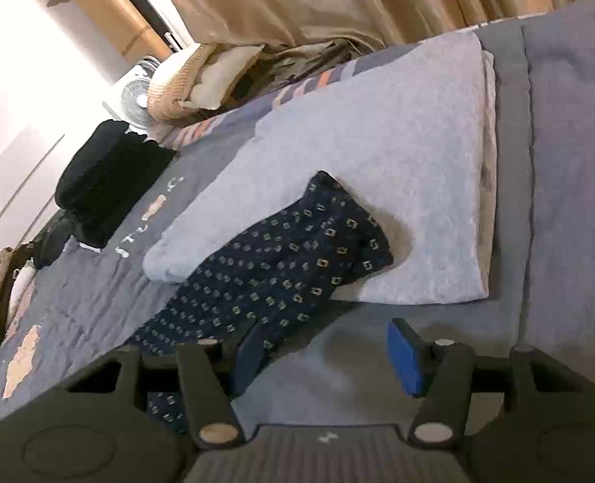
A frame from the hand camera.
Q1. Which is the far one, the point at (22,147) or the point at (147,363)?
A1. It would be the point at (22,147).

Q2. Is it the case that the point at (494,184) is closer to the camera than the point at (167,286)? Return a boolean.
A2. True

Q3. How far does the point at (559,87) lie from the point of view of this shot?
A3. Close to 19.4cm.

